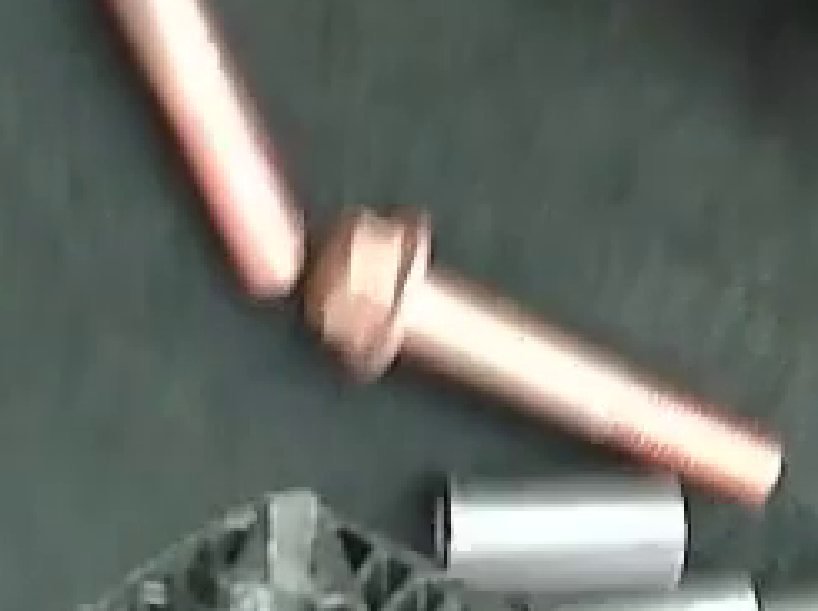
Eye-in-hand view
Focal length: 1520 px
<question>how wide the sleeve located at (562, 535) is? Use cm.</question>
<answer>1.6cm, roughly.</answer>
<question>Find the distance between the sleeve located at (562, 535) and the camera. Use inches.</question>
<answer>It's roughly 7.8in from the lens.</answer>
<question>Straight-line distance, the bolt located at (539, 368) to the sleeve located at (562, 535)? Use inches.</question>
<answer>1.0in or so.</answer>
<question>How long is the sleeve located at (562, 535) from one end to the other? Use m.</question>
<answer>It's about 0.034m long.</answer>
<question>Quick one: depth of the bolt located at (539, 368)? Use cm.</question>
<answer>19.0cm or so.</answer>
